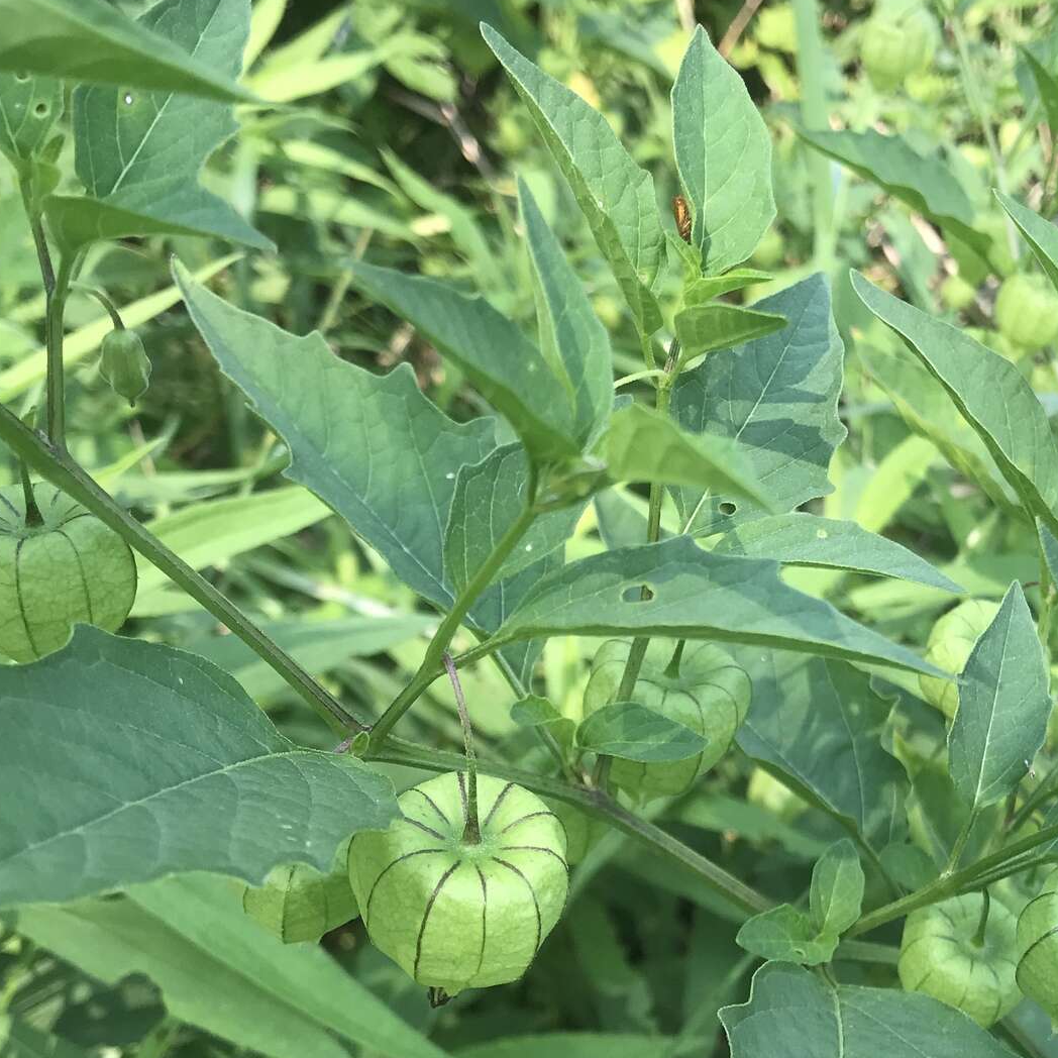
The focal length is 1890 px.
Let's figure out how wide the small green fruit in background at column 461, row 883 is. Use a full sentence.
The real width of the small green fruit in background at column 461, row 883 is roughly 2.8 centimetres.
If I'm looking through this camera, how far away is the small green fruit in background at column 461, row 883? Use a full sentence.
The distance between the lens and the small green fruit in background at column 461, row 883 is 23.7 centimetres.
